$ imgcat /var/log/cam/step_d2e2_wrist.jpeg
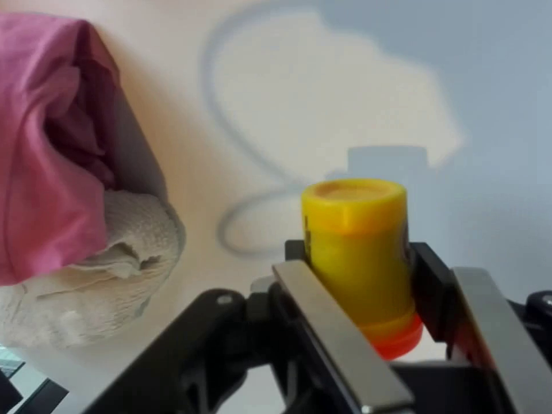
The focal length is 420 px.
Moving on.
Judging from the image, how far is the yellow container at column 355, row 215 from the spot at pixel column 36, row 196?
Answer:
About 0.174 meters.
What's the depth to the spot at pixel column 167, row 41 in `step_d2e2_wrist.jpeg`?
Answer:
0.221 meters.
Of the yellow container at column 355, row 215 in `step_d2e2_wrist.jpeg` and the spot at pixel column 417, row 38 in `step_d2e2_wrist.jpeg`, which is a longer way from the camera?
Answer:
The spot at pixel column 417, row 38 in `step_d2e2_wrist.jpeg` is the more distant one.
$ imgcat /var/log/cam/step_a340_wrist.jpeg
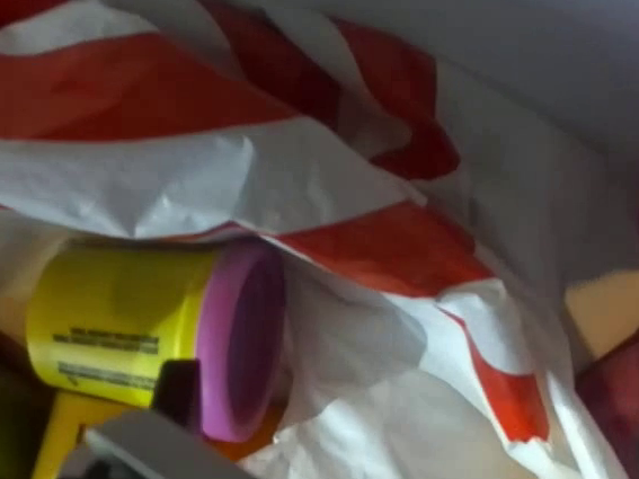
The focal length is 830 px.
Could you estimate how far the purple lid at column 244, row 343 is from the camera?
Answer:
It's 0.194 meters away.
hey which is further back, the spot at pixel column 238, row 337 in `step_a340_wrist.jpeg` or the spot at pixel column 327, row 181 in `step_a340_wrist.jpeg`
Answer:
The spot at pixel column 238, row 337 in `step_a340_wrist.jpeg` lies farther out.
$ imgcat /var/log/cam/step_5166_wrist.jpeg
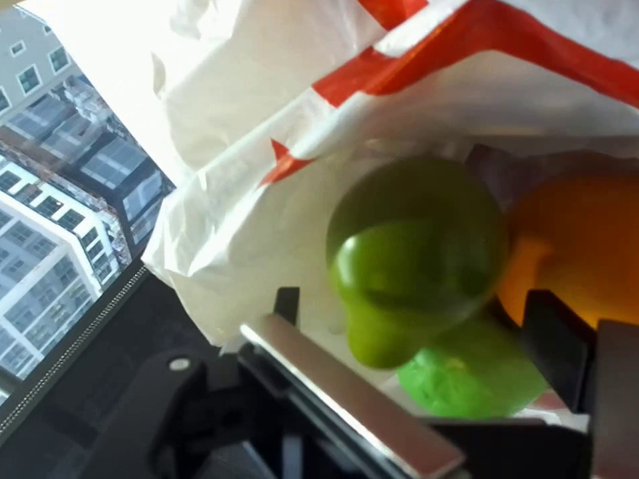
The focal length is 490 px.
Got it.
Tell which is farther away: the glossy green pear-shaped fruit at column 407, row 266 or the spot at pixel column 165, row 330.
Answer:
The more distant is the spot at pixel column 165, row 330.
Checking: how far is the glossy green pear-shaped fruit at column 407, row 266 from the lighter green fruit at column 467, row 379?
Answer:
My estimate is 0.084 meters.
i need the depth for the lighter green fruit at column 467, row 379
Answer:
The depth is 0.207 meters.
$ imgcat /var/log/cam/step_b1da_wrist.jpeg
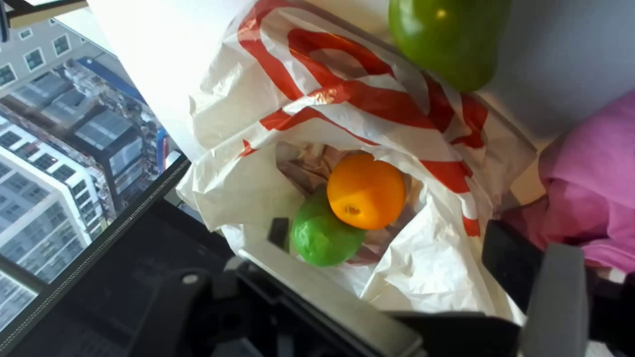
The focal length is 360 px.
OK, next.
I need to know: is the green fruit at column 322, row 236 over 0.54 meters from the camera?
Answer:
No
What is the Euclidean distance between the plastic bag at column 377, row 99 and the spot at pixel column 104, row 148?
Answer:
About 4.147 meters, straight-line.
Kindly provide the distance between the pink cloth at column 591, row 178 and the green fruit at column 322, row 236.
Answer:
Roughly 0.223 meters.
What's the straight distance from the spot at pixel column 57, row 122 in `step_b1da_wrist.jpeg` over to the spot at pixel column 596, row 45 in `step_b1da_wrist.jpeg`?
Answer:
About 4.494 meters.
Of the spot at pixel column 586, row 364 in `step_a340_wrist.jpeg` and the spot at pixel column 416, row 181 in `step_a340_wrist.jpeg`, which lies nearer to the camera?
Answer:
The spot at pixel column 416, row 181 in `step_a340_wrist.jpeg` is closest.
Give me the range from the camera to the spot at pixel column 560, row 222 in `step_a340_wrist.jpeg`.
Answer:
Around 0.195 meters.
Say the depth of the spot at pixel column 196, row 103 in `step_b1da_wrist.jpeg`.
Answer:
Around 0.342 meters.
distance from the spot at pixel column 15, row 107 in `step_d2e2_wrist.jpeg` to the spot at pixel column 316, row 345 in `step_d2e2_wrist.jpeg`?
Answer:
I'd say 0.193 meters.
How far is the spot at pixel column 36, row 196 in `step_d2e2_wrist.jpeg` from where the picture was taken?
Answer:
Roughly 0.220 meters from the viewpoint.
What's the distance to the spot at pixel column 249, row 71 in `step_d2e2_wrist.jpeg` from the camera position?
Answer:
Maybe 0.213 meters.
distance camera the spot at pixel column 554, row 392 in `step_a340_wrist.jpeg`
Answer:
The spot at pixel column 554, row 392 in `step_a340_wrist.jpeg` sits about 0.174 meters away.
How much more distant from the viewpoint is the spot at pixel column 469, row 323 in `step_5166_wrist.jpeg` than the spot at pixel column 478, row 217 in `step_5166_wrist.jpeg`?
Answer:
0.046 meters more distance.
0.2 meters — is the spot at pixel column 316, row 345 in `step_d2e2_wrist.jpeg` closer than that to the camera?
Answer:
Yes
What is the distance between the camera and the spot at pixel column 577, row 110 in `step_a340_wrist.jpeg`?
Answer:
Roughly 0.199 meters.
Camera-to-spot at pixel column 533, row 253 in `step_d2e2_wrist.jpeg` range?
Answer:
Close to 0.204 meters.
